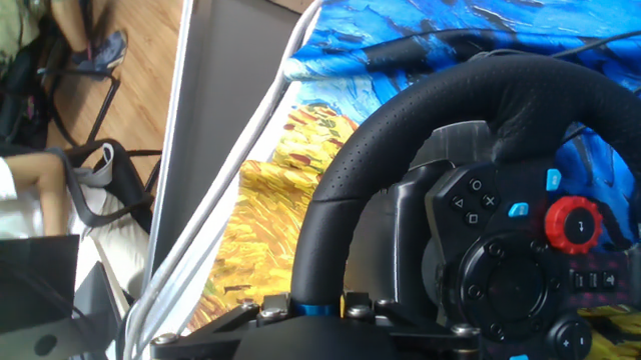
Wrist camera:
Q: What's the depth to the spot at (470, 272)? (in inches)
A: 10.5 in
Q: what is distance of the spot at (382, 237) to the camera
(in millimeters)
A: 350 mm
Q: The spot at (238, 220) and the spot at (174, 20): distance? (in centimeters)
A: 171.9 cm
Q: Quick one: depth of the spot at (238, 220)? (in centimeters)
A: 62.0 cm
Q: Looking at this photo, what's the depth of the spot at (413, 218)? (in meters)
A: 0.325 m
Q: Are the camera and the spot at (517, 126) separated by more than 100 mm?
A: yes
